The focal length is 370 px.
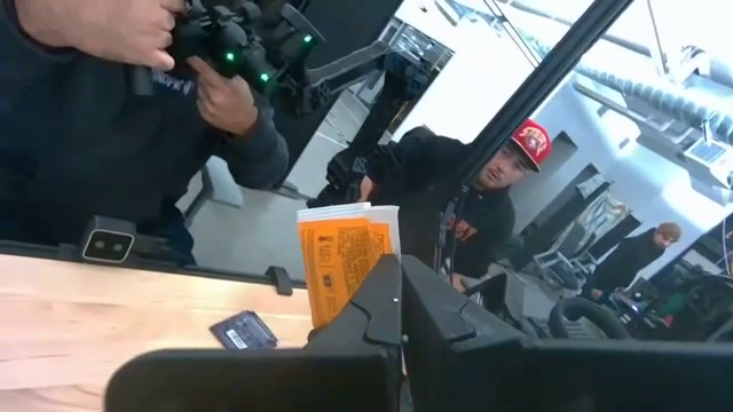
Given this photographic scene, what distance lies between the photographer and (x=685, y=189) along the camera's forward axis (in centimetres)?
407.4

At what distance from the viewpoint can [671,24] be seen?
349.4 centimetres

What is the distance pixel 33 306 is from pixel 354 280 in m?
0.403

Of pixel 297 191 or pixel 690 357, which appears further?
pixel 297 191

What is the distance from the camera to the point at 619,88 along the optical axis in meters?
4.218

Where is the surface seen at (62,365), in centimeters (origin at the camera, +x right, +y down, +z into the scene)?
(-27.3, 14.3, 33.5)

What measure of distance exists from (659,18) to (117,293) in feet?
15.617

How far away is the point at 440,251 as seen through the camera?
2.055 feet

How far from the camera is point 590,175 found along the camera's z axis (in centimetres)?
452.2

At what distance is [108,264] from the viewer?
442 mm

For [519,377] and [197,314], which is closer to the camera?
[519,377]

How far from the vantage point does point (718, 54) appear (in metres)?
3.475

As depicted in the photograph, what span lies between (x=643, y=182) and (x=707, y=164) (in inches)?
22.31

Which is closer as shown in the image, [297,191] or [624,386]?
[624,386]

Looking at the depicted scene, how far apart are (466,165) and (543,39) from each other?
4.289 m

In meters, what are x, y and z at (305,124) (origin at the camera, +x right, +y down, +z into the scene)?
(-0.381, -0.560, 2.464)

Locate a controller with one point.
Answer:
[230, 52]

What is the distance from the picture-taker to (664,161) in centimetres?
415.2
